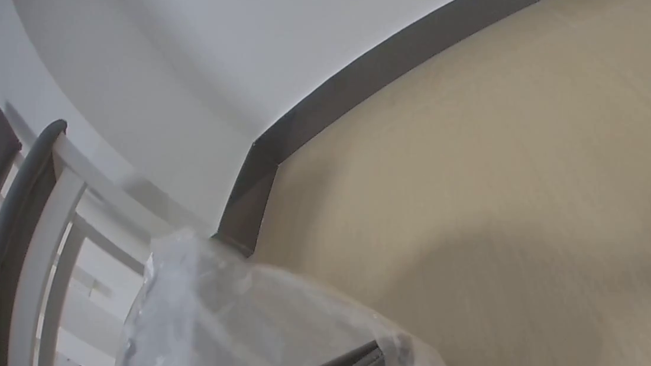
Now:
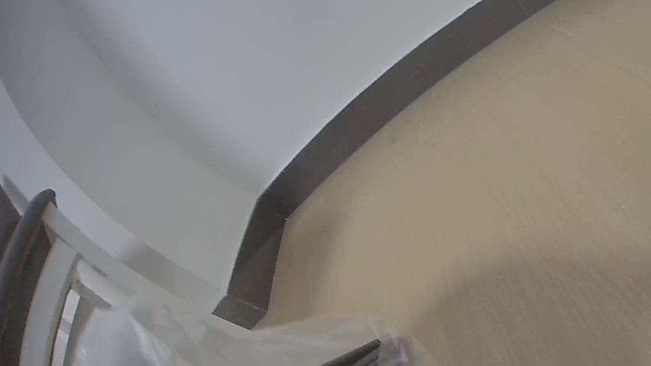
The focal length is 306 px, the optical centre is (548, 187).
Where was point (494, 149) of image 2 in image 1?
[487, 127]
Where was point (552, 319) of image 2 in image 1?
[517, 282]
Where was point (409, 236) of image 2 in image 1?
[400, 195]
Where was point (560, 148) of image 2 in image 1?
[546, 136]
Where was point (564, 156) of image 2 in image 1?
[548, 144]
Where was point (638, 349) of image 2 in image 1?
[584, 316]
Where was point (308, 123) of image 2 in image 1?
[312, 75]
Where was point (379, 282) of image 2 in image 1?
[367, 234]
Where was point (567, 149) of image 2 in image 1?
[552, 138]
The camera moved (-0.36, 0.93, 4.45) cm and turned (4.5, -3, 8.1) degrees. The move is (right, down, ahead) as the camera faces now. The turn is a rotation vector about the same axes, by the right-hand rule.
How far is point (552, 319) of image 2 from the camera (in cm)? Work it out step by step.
Match in image 1: (517, 282)
Lens distortion: small
With the camera's turn undone = (517, 282) rotated by (-4.5, 3, -8.1) degrees = (548, 311)
Parallax in y = 311 - 319 = -8 px, too small to triangulate
Estimated depth ≈ 24.7 cm
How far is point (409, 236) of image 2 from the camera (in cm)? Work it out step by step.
Match in image 1: (400, 195)
Lens distortion: too large to triangulate
Estimated depth ≈ 38.6 cm
